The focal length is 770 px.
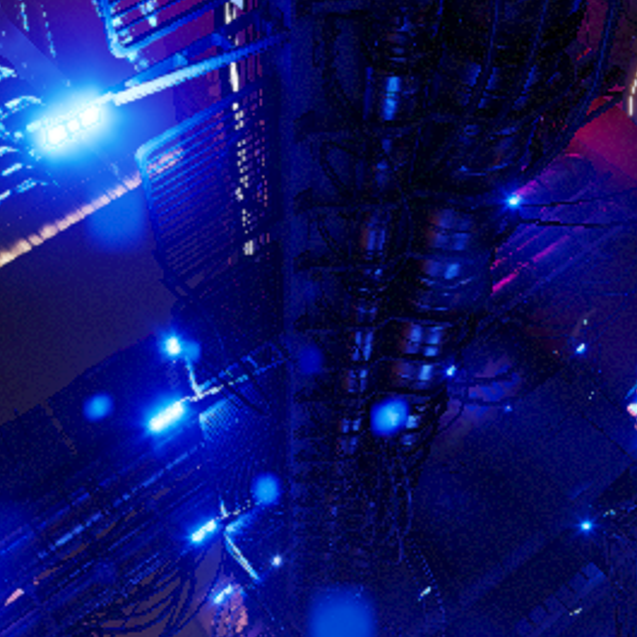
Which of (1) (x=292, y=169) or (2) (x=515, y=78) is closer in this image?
(2) (x=515, y=78)

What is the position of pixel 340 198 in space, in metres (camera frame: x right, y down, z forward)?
(0.27, -1.94, 13.52)

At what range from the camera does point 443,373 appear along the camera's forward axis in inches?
708

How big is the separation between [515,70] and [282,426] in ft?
36.8

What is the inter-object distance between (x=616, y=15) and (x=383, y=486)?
1652cm

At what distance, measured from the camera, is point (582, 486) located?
3919 centimetres

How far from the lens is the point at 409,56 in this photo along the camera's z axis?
34.2ft

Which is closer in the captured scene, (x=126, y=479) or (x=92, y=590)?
(x=92, y=590)

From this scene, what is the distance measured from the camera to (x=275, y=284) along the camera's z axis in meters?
14.5

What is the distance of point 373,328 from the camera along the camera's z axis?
15.4 m

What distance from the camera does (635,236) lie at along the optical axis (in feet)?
116

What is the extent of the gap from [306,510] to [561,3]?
1866 cm

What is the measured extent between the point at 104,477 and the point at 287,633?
1371cm

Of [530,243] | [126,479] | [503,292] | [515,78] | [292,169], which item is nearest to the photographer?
[515,78]

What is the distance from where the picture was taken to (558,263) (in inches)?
1295

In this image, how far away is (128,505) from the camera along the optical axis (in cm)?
2597

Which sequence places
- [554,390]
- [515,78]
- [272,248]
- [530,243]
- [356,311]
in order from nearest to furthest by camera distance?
[515,78] < [272,248] < [356,311] < [530,243] < [554,390]

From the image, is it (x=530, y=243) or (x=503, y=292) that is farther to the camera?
(x=530, y=243)

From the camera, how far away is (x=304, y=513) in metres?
25.5

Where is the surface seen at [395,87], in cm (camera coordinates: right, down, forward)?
(93, -299, 1094)

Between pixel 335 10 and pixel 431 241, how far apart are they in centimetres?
519

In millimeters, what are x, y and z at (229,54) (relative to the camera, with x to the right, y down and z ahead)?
(-1156, -3141, 9751)

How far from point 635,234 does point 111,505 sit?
24688 millimetres
